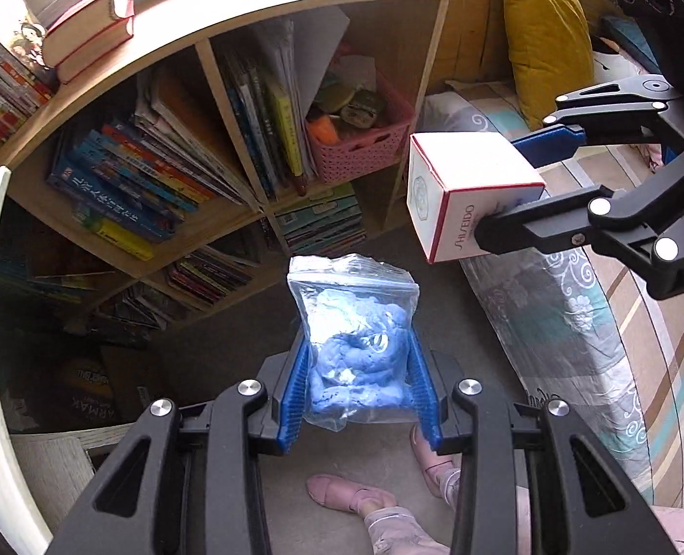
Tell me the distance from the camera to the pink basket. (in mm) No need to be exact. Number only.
462
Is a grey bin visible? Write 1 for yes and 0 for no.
0
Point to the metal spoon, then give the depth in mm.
can't see any metal spoon
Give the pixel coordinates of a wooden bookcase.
[226, 113]
